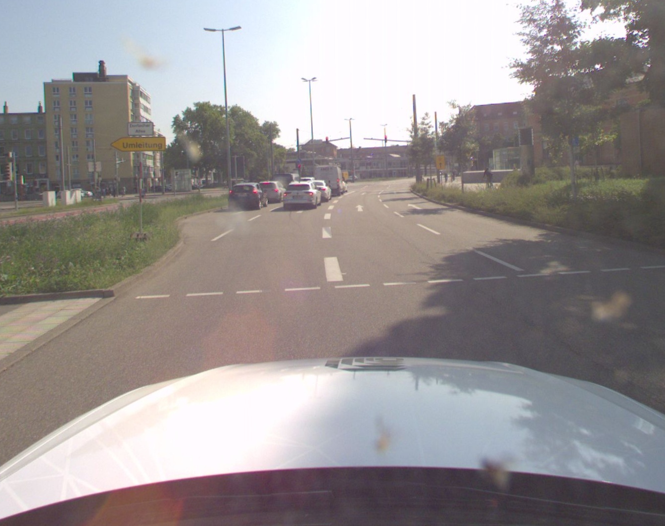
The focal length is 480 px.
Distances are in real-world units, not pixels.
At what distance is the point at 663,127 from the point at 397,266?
2963 cm

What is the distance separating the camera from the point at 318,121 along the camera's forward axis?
54542mm

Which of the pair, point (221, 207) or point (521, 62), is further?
point (221, 207)

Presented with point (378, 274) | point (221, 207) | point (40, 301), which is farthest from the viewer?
point (221, 207)

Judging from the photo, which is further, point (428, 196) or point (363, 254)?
point (428, 196)

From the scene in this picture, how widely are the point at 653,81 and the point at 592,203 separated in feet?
29.6

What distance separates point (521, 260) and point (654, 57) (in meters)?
12.9

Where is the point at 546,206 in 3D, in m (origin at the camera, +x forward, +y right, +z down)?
(13.50, 6.21, -1.61)

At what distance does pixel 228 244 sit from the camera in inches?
467

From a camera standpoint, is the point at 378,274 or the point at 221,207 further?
the point at 221,207

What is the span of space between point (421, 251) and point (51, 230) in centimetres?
840

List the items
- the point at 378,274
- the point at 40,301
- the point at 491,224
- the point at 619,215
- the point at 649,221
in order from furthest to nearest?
1. the point at 491,224
2. the point at 619,215
3. the point at 649,221
4. the point at 378,274
5. the point at 40,301

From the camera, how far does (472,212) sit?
1958cm

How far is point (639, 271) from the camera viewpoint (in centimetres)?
715

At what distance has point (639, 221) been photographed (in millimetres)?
9356

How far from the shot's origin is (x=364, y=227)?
1484cm

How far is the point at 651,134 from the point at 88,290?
34152 millimetres

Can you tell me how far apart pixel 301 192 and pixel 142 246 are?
48.6 feet

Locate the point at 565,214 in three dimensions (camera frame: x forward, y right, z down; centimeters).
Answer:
(1187, 591, -122)

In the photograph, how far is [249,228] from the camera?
1591cm

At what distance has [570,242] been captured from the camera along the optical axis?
408 inches

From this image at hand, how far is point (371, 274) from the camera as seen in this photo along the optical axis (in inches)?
303

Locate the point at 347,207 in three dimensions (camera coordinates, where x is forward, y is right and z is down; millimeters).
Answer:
(25791, 849, -3004)
